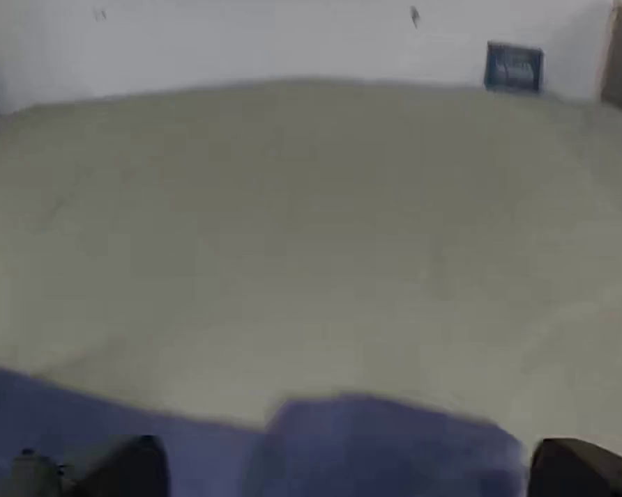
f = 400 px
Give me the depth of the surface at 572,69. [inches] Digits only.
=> 37.4
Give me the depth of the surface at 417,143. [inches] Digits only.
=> 24.0
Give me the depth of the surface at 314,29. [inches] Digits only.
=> 40.2
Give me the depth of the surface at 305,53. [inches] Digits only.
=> 41.9
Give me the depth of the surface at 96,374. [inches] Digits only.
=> 11.7
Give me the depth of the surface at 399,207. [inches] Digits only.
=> 18.2
